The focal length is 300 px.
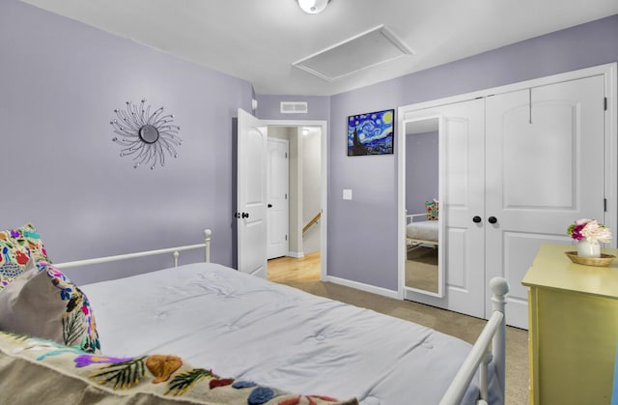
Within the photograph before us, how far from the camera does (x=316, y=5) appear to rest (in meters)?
1.93

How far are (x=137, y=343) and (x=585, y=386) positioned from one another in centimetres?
174

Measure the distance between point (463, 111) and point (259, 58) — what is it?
1.99m

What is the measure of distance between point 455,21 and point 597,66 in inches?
43.1

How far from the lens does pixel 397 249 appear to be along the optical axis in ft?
10.8

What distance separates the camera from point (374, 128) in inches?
136

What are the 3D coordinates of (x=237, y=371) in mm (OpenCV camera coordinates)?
(-222, 522, 926)

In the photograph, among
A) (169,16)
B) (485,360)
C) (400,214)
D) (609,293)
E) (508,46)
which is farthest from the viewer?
(400,214)

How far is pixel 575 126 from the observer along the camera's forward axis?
229 cm

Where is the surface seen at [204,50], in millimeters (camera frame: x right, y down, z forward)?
(-940, -1361, 2689)

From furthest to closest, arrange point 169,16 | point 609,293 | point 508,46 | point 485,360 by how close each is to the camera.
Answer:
point 508,46 > point 169,16 > point 609,293 > point 485,360

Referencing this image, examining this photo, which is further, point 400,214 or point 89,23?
point 400,214

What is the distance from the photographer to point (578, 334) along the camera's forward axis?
3.97ft

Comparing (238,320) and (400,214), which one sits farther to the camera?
(400,214)

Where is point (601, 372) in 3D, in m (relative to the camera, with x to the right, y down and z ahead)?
(1.14, 0.67, 1.17)

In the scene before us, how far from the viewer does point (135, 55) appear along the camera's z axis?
2521 mm

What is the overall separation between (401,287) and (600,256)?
187 cm

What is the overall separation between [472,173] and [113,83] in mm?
3170

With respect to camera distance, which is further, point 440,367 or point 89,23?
point 89,23

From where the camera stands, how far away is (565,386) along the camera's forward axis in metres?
1.24

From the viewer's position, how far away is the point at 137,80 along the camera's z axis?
254cm

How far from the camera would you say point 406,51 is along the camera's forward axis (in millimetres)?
2623

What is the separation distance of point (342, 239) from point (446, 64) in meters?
2.23
